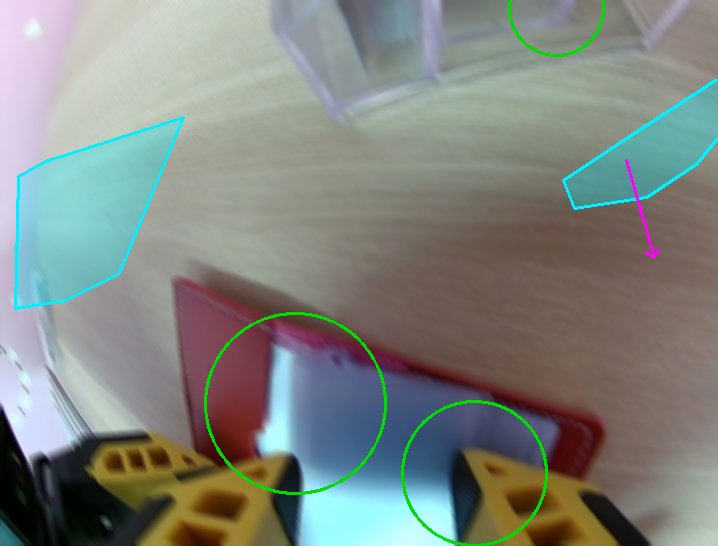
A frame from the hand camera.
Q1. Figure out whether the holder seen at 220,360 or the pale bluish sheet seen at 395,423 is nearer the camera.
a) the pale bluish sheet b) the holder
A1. a) the pale bluish sheet

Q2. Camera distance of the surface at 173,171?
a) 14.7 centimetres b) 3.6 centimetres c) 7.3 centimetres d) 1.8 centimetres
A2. a) 14.7 centimetres

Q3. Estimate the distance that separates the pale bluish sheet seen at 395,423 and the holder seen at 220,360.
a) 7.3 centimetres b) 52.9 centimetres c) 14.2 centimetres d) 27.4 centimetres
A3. a) 7.3 centimetres

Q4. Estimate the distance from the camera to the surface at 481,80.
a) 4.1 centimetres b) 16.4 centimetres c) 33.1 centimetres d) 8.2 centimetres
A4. d) 8.2 centimetres

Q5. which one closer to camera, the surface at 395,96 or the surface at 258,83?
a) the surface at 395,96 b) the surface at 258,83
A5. a) the surface at 395,96

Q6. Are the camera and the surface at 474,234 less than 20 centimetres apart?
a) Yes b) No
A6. a) Yes

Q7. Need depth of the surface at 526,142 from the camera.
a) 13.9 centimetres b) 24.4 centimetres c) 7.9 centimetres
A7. c) 7.9 centimetres

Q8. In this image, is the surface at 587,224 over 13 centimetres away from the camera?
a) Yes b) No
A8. b) No

